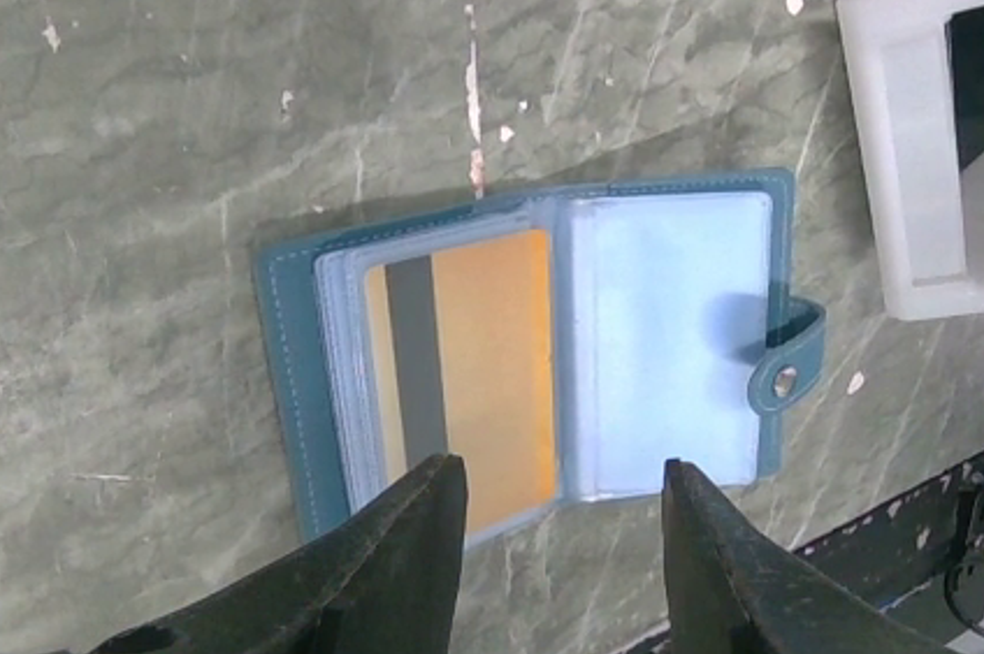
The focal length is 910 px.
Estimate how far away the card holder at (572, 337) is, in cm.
27.0
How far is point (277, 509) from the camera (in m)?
0.241
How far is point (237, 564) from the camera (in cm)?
23.9
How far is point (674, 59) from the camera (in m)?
0.267
